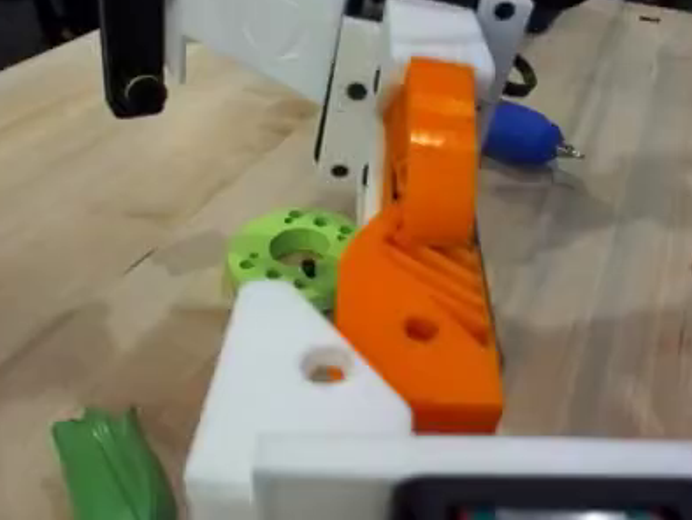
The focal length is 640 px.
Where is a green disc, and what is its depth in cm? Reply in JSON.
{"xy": [288, 246], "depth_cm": 42.5}
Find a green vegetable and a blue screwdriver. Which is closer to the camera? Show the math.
Green vegetable: at (120, 491), depth ≈ 26.1 cm
Blue screwdriver: at (526, 143), depth ≈ 51.3 cm
Depths: 26.1 < 51.3
Closer: green vegetable
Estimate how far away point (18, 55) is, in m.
2.763
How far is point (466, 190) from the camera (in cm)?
17.1
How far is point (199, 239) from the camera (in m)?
0.442
